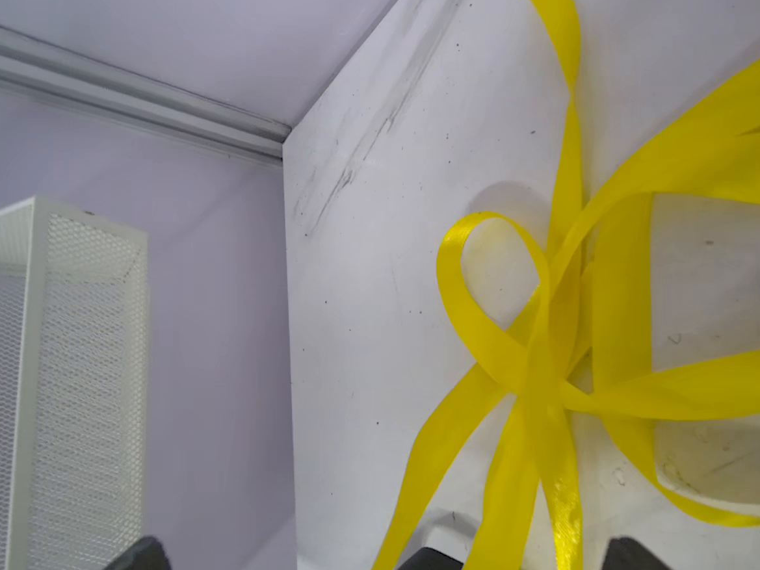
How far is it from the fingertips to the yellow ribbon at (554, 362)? 4.4 inches
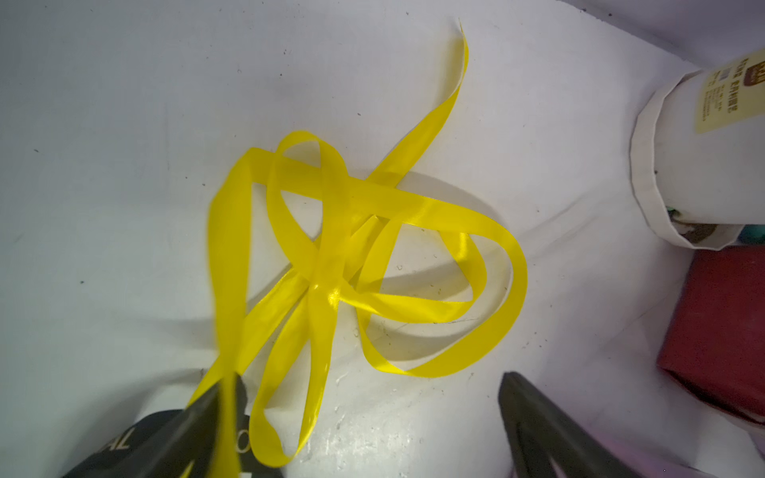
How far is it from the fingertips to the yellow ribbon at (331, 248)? 4.0 inches
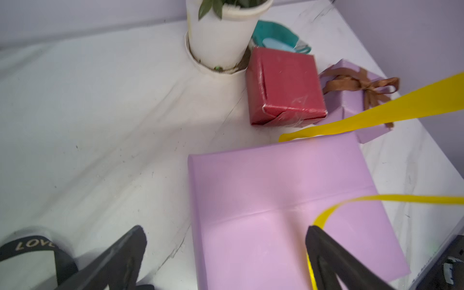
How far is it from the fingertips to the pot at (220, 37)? 12.0 inches
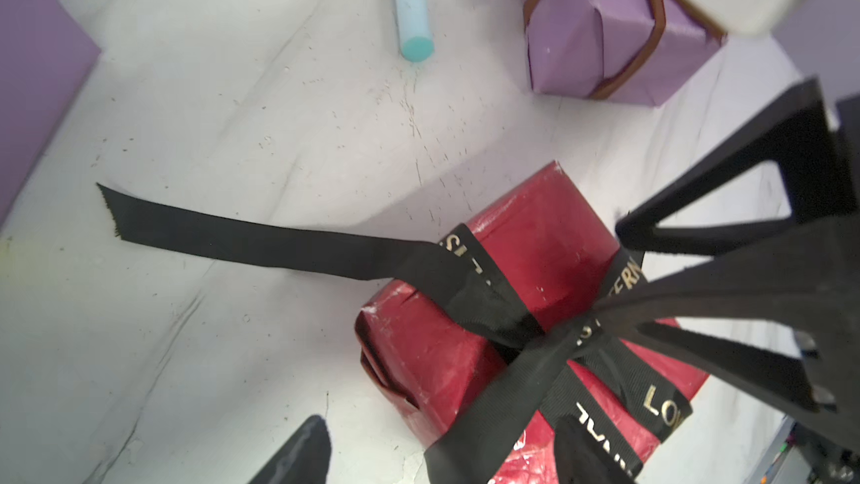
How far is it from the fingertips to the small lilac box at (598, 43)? 10.5 inches
